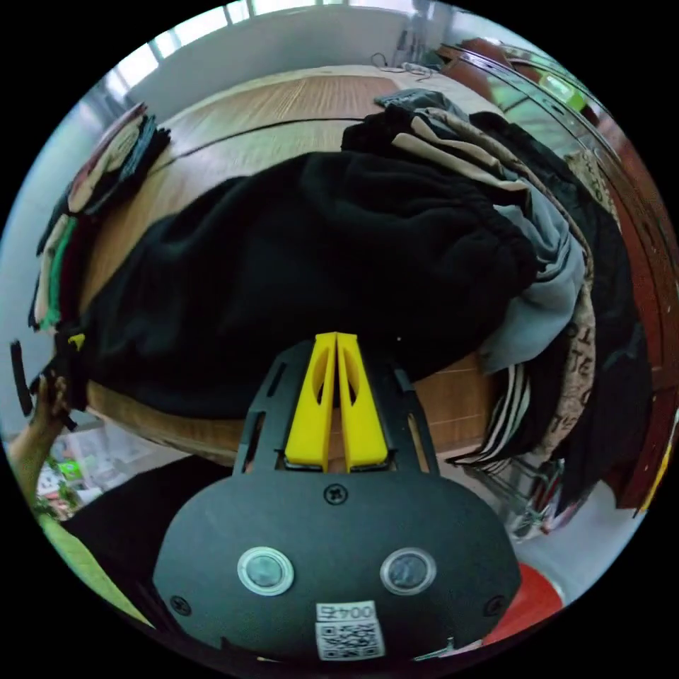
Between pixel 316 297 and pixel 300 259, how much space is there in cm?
4.5

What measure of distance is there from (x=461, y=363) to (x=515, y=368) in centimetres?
7.8

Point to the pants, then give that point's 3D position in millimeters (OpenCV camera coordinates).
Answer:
(311, 247), at (-30, -95, 181)

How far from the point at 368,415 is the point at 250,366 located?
0.488 ft

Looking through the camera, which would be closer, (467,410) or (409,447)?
(409,447)

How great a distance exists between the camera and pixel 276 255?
18.0 cm

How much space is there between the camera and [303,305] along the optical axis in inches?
6.71

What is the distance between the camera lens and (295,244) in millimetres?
181

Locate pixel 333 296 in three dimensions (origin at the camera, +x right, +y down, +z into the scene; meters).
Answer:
(-0.008, -0.044, 0.176)

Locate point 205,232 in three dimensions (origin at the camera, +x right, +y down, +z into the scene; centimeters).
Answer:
(-14.1, -11.5, 15.6)

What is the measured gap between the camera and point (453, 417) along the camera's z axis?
21.3 cm

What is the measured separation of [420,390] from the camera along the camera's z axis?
0.216m

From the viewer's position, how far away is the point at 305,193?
0.587 ft

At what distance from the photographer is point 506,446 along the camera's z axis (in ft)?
0.668

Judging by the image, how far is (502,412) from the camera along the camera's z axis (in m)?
0.195

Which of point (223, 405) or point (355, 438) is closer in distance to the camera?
point (355, 438)

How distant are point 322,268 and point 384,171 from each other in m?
0.136
